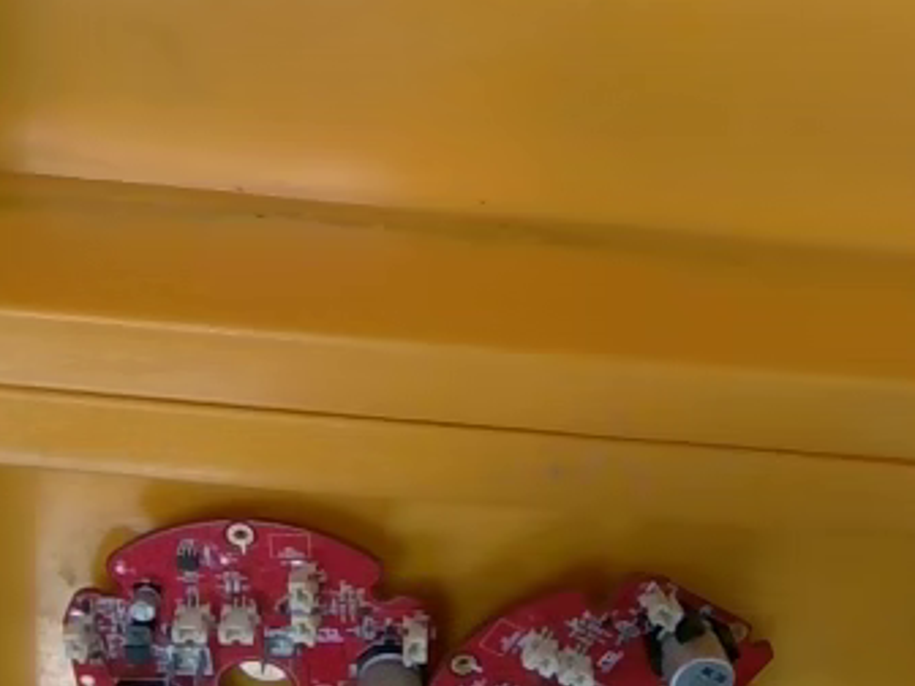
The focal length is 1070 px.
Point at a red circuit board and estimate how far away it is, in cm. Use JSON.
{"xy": [281, 632], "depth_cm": 25.8}
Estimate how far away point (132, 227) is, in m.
0.22
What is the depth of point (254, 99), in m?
0.23
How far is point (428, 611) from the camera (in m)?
0.27
